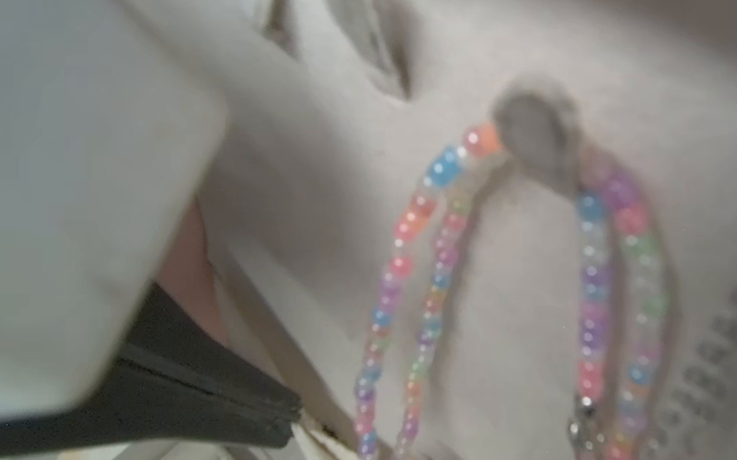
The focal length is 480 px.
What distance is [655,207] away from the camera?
54 mm

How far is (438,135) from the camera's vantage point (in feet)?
0.23

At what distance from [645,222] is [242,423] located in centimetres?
10.5

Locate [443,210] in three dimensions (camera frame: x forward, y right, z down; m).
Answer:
(0.078, 0.013, -0.003)

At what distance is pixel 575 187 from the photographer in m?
0.06

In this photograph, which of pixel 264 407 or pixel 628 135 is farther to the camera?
pixel 264 407

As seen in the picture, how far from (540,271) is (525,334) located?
0.049 ft

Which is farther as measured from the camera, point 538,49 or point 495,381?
point 495,381

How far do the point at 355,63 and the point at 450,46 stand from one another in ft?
0.06

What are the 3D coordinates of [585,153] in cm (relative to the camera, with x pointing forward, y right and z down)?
(5.5, 2.7, -0.9)

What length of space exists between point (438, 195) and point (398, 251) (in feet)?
0.07

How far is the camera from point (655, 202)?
5.4 centimetres

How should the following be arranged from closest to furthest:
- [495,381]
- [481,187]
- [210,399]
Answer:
[481,187] < [495,381] < [210,399]

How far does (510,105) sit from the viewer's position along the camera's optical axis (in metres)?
0.06

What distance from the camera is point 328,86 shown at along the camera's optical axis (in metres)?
0.08

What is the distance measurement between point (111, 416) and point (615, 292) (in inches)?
3.80

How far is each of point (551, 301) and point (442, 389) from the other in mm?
44

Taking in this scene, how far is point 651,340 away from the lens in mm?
67

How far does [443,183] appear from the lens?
0.07m

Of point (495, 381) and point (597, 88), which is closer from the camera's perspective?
point (597, 88)

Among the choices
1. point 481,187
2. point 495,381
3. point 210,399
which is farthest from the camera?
point 210,399

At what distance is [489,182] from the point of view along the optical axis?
69 mm

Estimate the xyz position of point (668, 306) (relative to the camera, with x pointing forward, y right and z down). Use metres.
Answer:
(0.062, 0.043, 0.011)
